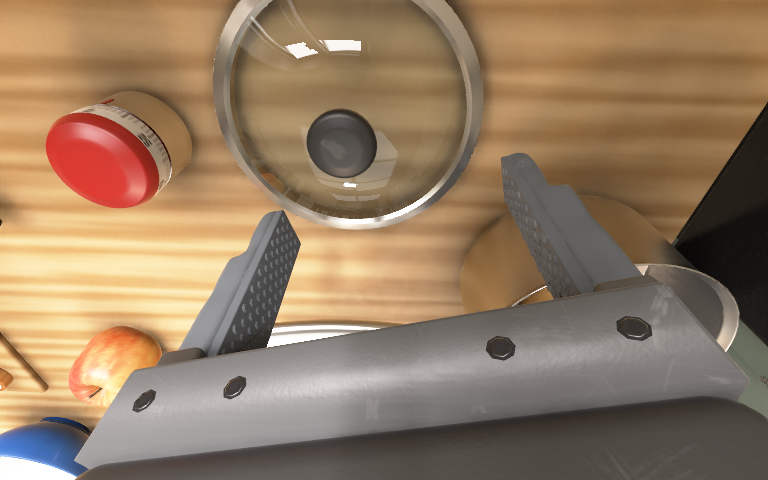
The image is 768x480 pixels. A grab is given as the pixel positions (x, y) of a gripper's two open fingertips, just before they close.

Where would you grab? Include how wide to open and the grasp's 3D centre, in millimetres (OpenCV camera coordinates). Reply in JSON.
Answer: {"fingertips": [[68, 89], [176, 198]], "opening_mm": 84, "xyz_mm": [-169, -60, 236]}

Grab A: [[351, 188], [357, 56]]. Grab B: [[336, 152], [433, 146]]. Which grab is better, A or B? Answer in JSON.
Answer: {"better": "A", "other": "finger_hits_object"}

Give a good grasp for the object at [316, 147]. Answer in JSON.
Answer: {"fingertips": [[298, 112], [392, 144]]}

